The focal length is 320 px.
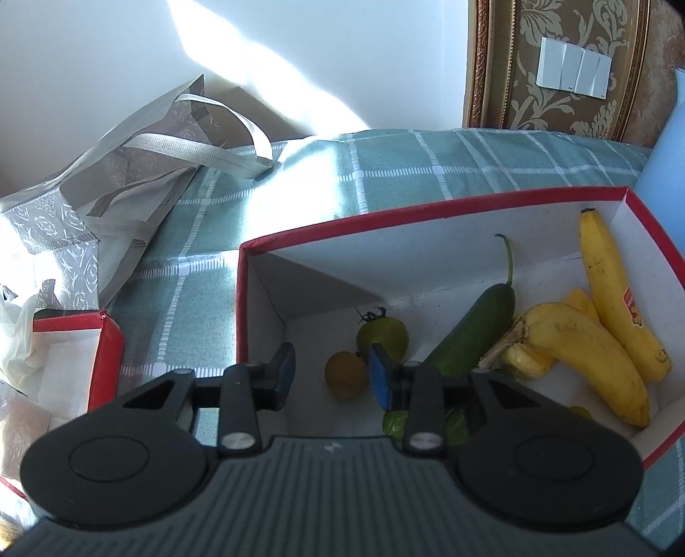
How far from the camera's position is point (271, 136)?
22.03 inches

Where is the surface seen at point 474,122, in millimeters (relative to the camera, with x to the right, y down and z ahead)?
(227, -237, 431)

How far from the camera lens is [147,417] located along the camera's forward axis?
0.06m

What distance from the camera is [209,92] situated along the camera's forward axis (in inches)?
18.59

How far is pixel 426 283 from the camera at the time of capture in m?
0.23

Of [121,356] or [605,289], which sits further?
[121,356]

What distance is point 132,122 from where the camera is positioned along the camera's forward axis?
0.34 meters

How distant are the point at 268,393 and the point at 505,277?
221 millimetres

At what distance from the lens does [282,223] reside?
30.8cm

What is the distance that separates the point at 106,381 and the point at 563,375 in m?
0.36

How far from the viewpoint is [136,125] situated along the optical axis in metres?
0.32

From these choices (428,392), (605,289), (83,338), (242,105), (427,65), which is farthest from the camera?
(242,105)

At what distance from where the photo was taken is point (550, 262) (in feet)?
0.77

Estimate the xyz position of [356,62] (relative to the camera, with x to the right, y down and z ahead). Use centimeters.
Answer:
(4.2, -34.6, 44.7)

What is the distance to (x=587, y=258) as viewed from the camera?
189 millimetres

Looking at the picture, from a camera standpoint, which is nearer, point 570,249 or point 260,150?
point 570,249

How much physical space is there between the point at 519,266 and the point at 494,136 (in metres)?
0.25

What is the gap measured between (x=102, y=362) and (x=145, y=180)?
28.9cm

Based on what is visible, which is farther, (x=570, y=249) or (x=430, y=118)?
(x=430, y=118)

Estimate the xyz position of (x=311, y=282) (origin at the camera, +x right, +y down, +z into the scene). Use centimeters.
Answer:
(-1.4, 0.7, 21.4)

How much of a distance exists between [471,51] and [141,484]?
0.52 metres

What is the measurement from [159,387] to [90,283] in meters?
0.23

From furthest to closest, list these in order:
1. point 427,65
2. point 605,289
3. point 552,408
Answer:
point 427,65 → point 605,289 → point 552,408
